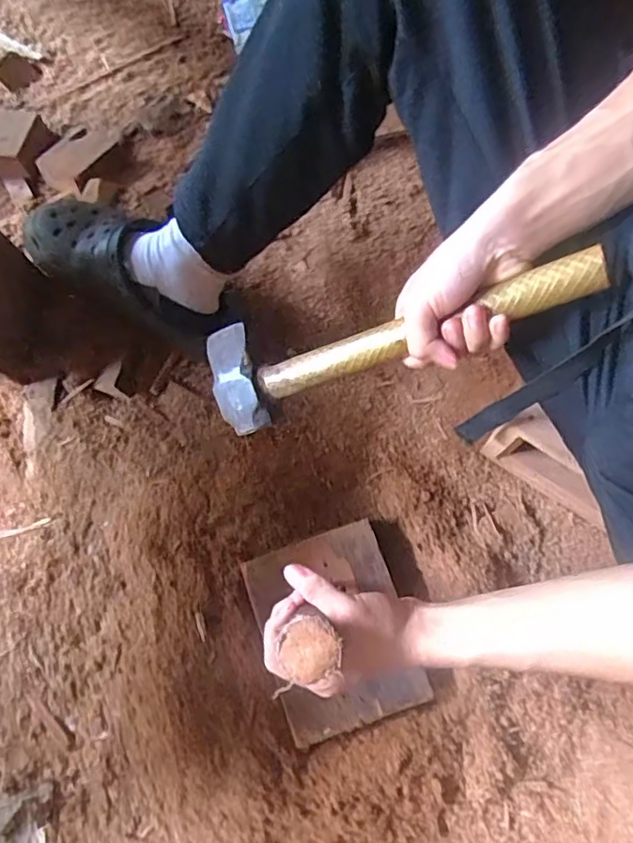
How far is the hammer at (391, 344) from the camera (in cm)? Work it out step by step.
Edges: (216, 403), (601, 247)
Physical size across the line of sight ~ 30.4 cm
Apparent size = sqrt((601 - 216)**2 + (403 - 247)**2) = 415 px
Focal length ~ 580 px
Distance from the camera = focal length * physical size / apparent size = 580 * 30.4 / 415 = 42.5 cm
